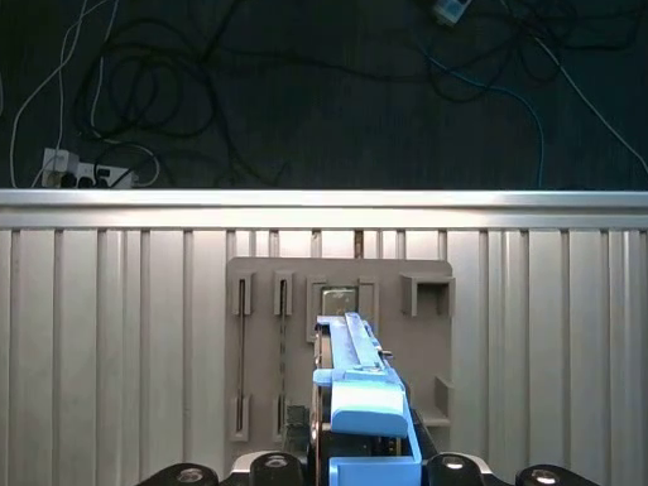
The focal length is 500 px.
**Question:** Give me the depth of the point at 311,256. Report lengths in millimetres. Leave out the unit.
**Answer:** 465

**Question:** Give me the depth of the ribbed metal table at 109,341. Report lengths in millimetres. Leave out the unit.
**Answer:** 458

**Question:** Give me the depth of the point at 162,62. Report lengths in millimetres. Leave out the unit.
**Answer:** 1253

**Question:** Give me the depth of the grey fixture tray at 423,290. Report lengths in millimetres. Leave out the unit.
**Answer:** 458

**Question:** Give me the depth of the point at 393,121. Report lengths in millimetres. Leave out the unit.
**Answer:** 1272

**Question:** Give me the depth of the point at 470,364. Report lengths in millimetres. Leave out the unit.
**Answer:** 470

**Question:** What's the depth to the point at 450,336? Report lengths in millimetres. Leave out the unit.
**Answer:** 464

